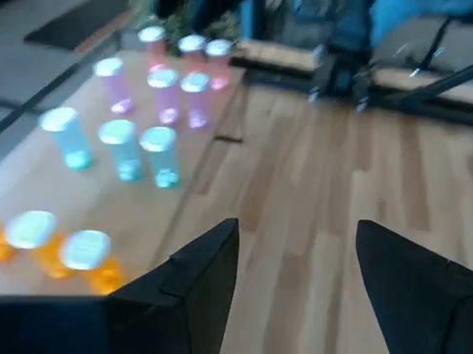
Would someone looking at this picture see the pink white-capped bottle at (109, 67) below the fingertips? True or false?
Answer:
false
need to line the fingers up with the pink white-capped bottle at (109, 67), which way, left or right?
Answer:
left
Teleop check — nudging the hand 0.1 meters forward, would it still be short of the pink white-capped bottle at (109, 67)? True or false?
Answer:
true
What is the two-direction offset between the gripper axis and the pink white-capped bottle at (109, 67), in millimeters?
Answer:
197 millimeters left, then 53 millimeters up
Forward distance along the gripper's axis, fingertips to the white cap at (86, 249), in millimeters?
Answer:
85 millimeters
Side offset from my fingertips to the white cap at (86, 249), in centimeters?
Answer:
13.6 centimeters left
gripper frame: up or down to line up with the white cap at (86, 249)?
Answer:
down
